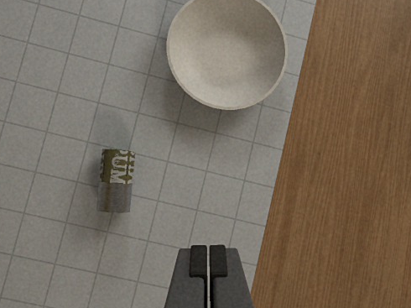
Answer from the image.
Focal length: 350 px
### How far does the spot at <293, 174> lie from the point of view of this shot in millimetres? Answer in JSON.
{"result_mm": 394}

### How far does the bowl at <226, 49> lie from the point of view of this shot in millimetres? Answer in JSON.
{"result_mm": 387}

### How far does the spot at <316, 272> lie from the point of view of this shot in millimetres? Answer in JSON.
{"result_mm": 391}

### How far does the battery at <116, 181> lie from the point of view of this shot in millimetres? Answer in JSON.
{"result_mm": 338}

